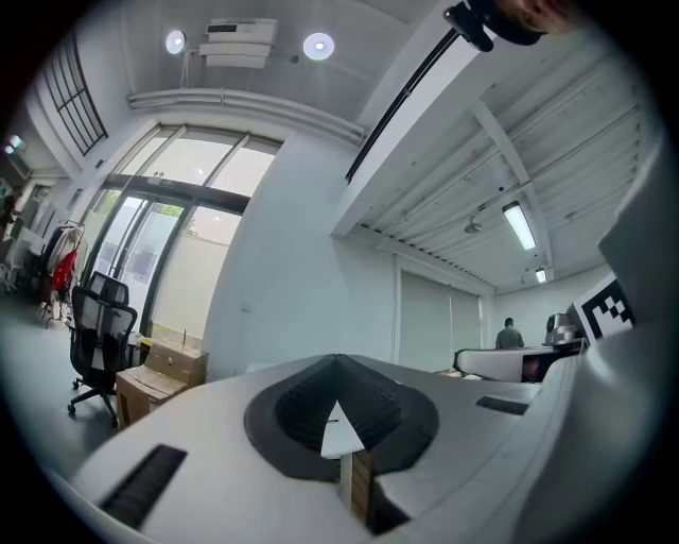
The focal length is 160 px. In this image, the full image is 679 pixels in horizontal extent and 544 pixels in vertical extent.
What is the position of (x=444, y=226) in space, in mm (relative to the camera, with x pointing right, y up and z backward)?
(1482, 639, -1991)

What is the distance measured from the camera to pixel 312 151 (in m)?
2.56

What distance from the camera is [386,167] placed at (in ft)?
3.74

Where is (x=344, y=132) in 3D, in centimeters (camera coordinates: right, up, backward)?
(10.3, 294.6, -274.6)

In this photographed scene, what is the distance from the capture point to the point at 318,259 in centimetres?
198.2

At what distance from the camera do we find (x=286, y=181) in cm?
215.2

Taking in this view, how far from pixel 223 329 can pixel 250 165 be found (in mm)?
2802

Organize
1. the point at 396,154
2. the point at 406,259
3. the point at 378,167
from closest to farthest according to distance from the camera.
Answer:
the point at 396,154
the point at 378,167
the point at 406,259

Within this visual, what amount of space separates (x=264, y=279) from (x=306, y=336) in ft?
2.52

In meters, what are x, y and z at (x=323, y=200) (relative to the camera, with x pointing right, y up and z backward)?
(-0.246, 1.081, -2.288)

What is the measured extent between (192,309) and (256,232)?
48.79 inches

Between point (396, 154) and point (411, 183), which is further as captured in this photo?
point (411, 183)

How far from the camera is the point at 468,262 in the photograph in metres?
2.81

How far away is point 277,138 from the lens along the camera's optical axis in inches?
107.16

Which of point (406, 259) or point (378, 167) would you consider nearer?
point (378, 167)

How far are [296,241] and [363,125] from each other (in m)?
2.86

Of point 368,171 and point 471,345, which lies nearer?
point 368,171

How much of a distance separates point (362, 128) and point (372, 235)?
95.40 inches

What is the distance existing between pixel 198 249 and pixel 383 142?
8.097 feet

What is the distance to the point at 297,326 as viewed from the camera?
1.66 meters

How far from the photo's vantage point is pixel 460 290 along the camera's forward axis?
3438 mm

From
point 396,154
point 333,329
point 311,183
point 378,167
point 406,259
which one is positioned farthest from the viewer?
point 406,259

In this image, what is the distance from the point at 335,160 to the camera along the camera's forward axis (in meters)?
2.70
